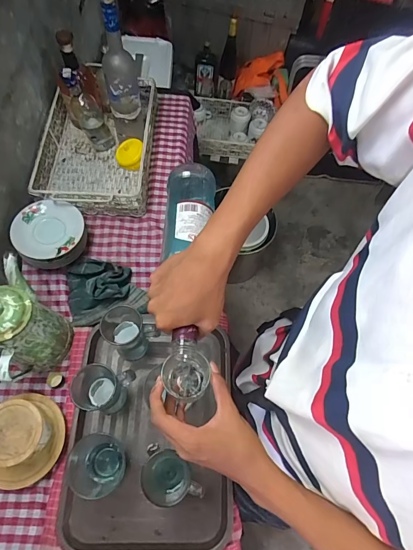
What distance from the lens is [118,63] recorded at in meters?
0.752

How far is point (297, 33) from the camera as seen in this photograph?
1.505m

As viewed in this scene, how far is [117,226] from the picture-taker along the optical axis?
2.767 ft

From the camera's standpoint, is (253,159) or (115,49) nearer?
(253,159)

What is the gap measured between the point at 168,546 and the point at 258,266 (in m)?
1.253

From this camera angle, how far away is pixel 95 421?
68.9 cm

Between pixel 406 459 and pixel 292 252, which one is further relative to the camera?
pixel 292 252

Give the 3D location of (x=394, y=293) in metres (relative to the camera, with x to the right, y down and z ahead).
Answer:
(0.141, 0.014, 0.259)

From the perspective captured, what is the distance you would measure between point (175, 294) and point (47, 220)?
1.703ft

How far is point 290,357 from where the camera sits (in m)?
0.389

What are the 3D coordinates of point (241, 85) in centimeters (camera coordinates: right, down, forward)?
(15.6, -84.7, 152.8)

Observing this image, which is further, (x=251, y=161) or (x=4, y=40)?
(x=4, y=40)

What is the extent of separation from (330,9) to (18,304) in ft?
5.732

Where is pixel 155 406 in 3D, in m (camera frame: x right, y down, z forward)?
(-0.055, 0.144, 0.382)

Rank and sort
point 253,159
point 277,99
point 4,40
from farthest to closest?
point 277,99, point 4,40, point 253,159

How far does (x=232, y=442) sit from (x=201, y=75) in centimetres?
153.5

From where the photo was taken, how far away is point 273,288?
5.451 feet

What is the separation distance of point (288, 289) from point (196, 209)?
127.0 centimetres

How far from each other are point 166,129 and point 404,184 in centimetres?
80.3

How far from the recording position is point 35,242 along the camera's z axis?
74.8 cm

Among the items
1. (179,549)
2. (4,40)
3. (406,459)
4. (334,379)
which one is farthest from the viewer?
(4,40)

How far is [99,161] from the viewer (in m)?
0.932

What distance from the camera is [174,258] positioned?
40.0 cm
